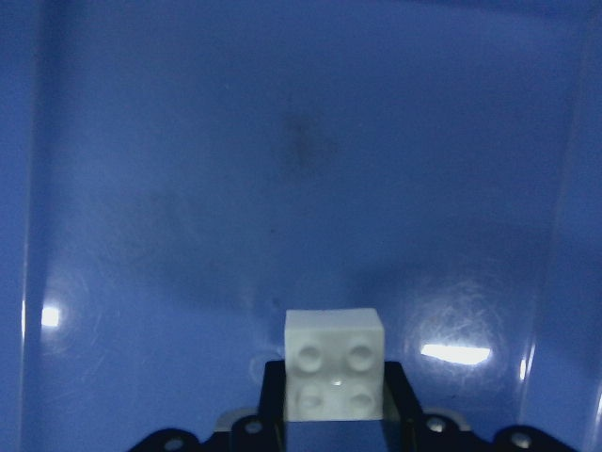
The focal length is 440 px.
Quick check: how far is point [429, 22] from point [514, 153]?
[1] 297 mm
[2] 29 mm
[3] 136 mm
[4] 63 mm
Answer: [4]
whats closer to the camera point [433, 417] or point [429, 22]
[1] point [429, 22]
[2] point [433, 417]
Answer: [2]
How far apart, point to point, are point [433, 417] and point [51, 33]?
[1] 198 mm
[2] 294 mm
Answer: [1]
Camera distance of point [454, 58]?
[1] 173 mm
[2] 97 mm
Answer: [1]
